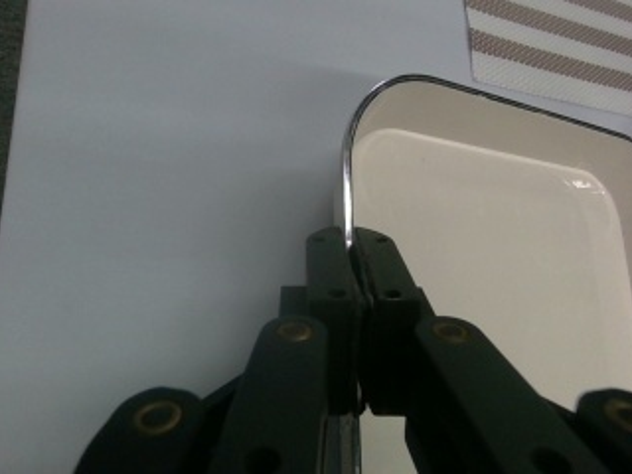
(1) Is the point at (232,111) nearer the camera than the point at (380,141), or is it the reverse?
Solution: the point at (232,111)
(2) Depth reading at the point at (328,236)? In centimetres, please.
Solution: 11.4 cm
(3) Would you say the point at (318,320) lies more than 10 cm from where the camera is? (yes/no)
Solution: no
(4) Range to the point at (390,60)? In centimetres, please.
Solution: 17.6 cm
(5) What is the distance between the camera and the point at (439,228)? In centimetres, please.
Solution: 17.5 cm
